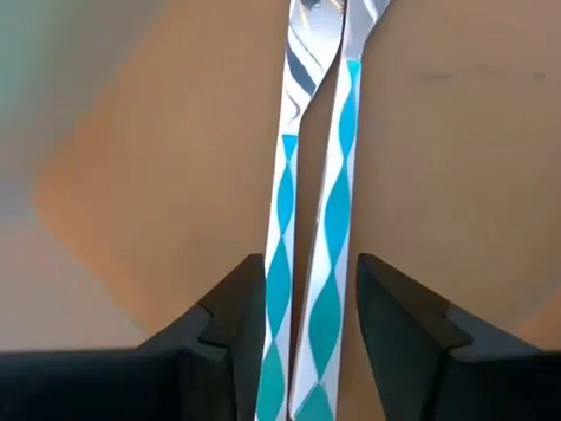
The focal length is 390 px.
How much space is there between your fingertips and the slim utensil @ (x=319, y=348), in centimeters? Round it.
The gap from the gripper tips to the slim utensil @ (x=319, y=348) is around 4 centimeters.

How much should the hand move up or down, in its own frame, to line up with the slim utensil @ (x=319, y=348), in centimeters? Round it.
The up/down move of the end effector in its own frame that lines it up with the slim utensil @ (x=319, y=348) is 4 centimeters down.

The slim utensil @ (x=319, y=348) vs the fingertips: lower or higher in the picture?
In the picture, the slim utensil @ (x=319, y=348) appears lower than the fingertips.

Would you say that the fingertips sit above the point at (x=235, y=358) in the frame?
Yes.

